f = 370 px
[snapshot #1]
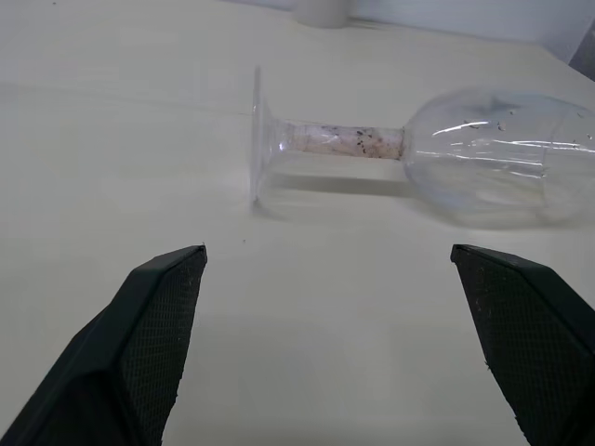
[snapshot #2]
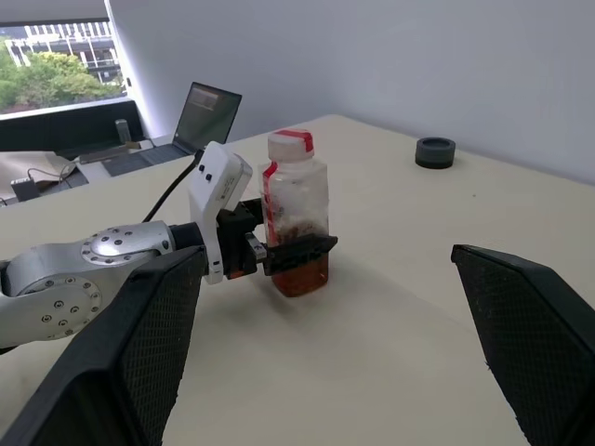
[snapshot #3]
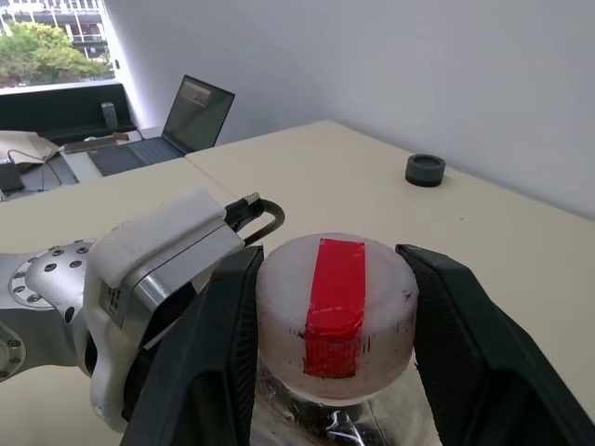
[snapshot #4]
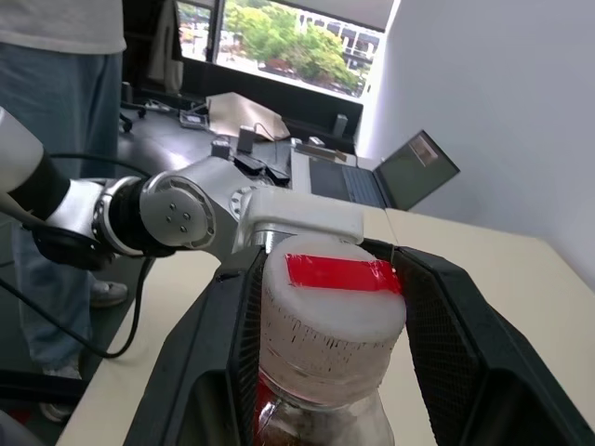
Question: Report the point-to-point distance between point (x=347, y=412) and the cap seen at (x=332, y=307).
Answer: 3.3 centimetres

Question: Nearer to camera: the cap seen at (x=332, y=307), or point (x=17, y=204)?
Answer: the cap seen at (x=332, y=307)

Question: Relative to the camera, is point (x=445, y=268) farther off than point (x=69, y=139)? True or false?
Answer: false

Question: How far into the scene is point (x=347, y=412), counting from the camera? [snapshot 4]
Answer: 9.6 centimetres

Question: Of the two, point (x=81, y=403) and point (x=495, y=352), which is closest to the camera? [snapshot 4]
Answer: point (x=495, y=352)

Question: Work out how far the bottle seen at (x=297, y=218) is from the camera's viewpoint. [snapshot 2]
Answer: 32.6 centimetres

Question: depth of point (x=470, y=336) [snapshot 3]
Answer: 6.3 centimetres

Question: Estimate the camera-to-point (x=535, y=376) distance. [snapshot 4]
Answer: 6.0 centimetres

